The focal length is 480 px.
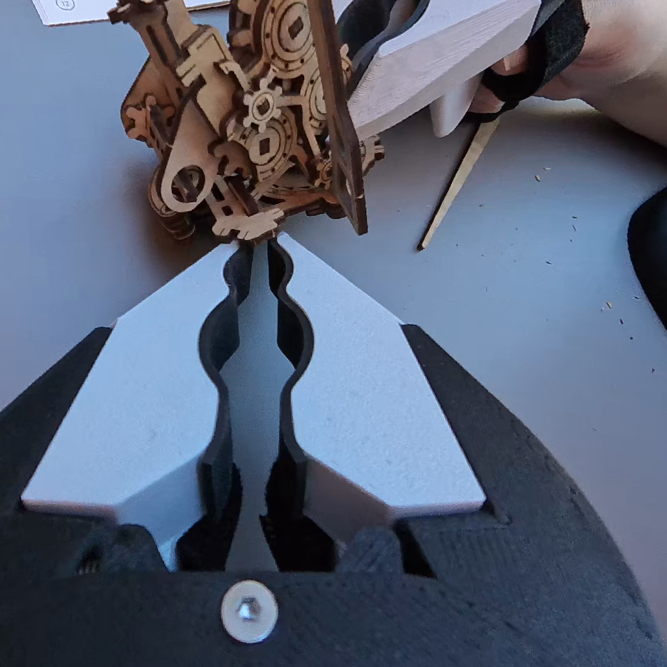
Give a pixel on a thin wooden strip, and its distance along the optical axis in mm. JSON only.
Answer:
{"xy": [459, 178], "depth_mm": 224}

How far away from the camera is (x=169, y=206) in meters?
0.12

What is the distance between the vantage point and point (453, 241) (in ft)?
0.70

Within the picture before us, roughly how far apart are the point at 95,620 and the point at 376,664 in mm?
29

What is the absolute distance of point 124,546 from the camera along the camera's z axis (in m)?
0.06

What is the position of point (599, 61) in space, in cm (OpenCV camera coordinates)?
(11.1, -11.8, 21.1)

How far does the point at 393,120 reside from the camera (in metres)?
0.13

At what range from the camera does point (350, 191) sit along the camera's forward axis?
0.405 ft

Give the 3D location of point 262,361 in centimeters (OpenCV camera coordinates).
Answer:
(-2.5, 0.8, 15.7)

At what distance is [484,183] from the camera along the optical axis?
0.23 meters

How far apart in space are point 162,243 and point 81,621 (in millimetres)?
119

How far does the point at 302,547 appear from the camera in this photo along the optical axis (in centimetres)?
14.9

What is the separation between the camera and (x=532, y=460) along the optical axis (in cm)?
7.7
